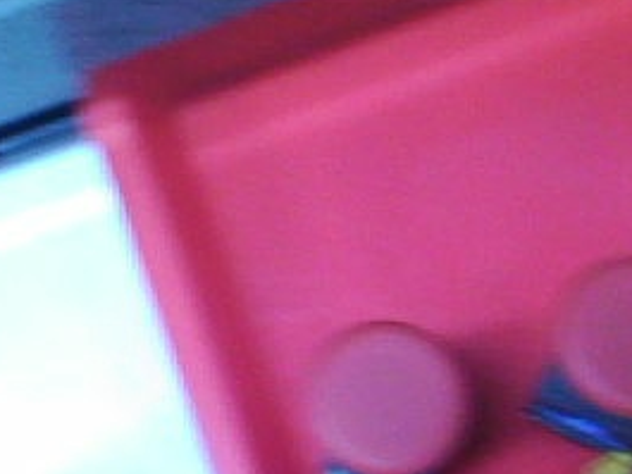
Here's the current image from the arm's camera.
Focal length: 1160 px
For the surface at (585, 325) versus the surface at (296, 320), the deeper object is the surface at (296, 320).
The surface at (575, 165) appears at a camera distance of 14.3 inches.
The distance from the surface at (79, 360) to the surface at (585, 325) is 6.4 inches.
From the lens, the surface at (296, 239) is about 14.3 inches away.
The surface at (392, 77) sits 14.8 inches from the camera.
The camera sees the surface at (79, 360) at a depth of 14.2 inches.
